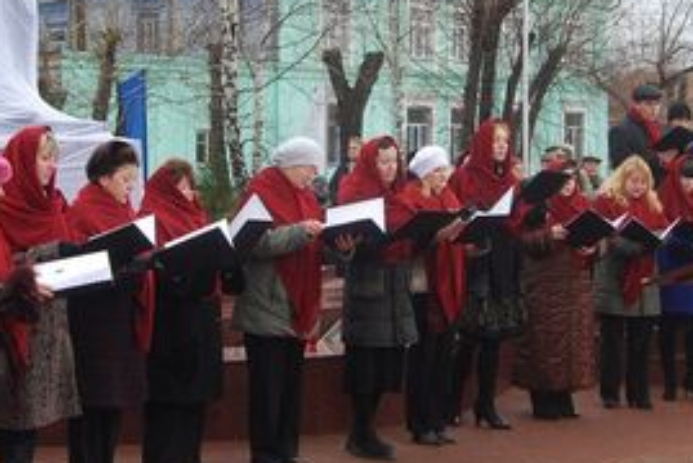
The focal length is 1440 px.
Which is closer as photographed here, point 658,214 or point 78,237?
point 78,237

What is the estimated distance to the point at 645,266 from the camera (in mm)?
11047

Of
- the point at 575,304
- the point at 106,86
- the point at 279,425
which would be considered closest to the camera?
the point at 279,425

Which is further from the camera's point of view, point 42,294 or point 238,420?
point 238,420

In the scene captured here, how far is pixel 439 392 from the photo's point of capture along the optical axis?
9.98 meters

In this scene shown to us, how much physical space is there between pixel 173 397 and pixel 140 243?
1463 mm

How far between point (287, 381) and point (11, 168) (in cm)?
285

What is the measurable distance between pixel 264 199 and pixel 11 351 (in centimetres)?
251

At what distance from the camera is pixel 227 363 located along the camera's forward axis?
10081 mm

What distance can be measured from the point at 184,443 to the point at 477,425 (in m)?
2.85

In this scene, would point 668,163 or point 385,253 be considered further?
point 668,163

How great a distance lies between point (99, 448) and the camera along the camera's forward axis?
7.74 meters

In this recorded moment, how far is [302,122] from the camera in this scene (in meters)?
42.4

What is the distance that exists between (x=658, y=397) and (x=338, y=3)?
20.6 m

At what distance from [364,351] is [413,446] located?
96 centimetres

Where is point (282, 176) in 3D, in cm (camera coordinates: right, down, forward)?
(-39, -34, 869)

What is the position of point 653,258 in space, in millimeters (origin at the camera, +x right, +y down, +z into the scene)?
(2334, 201, 11027)

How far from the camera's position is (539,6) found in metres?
28.9

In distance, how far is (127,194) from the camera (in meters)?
7.58

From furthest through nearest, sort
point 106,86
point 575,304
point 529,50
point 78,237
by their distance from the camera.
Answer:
1. point 529,50
2. point 106,86
3. point 575,304
4. point 78,237

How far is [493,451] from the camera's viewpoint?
380 inches

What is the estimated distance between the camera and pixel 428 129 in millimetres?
41560

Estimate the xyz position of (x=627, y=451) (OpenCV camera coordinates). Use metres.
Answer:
(1.86, 1.45, 9.68)
